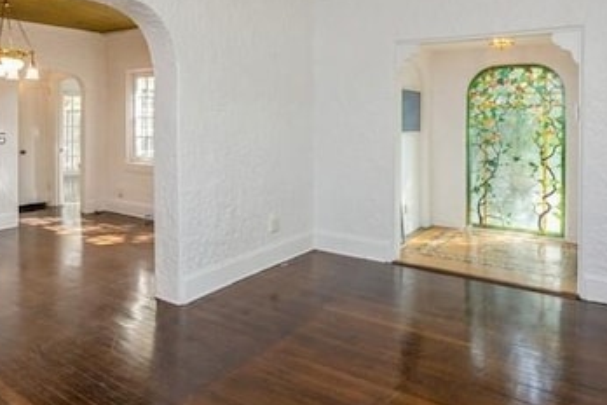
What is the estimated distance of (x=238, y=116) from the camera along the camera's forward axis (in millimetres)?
3967

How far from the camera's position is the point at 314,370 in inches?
107

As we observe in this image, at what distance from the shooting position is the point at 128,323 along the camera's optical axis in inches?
132

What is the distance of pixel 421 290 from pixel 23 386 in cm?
264

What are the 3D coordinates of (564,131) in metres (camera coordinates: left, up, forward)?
(-3.00, 0.81, 5.16)

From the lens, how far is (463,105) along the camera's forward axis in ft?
19.1

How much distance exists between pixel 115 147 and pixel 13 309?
392 centimetres

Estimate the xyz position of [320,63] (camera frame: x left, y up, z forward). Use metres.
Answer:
(-0.18, 1.44, 4.73)

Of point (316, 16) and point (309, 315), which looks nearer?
point (309, 315)

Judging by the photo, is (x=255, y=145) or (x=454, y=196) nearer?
(x=255, y=145)

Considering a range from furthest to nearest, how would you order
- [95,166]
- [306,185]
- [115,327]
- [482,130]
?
1. [95,166]
2. [482,130]
3. [306,185]
4. [115,327]

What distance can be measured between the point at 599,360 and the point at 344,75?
3.13m

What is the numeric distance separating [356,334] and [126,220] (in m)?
4.51

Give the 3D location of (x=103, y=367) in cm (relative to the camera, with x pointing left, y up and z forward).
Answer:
(107, -87, 280)

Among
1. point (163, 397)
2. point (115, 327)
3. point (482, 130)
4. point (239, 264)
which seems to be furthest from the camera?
point (482, 130)

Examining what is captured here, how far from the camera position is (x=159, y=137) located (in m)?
3.57

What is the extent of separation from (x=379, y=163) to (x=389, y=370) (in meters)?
2.25

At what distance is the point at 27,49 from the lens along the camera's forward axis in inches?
240

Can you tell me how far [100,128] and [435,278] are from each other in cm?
546

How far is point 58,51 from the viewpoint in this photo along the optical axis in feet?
21.1

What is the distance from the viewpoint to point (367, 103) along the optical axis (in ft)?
14.8

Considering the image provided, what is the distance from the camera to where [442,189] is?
617 cm
